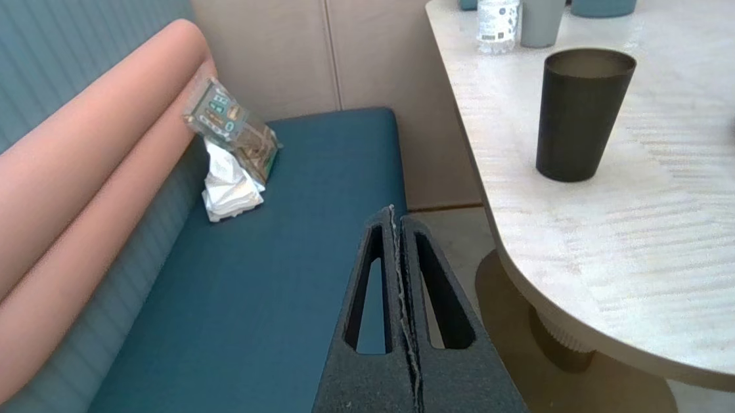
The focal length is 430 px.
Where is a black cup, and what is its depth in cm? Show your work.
Pixel: (582, 111)
Edge pixels: (579, 181), (591, 48)
Size in pixels = sqrt((591 - 579)^2 + (181 - 48)^2) = 134 px
Actual size: about 13.3 cm
Depth = focal length * actual size / size in pixels = 430 * 13.3 / 134 = 42.7 cm
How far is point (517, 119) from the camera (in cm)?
58.9
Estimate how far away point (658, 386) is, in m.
1.054
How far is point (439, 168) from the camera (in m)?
1.744
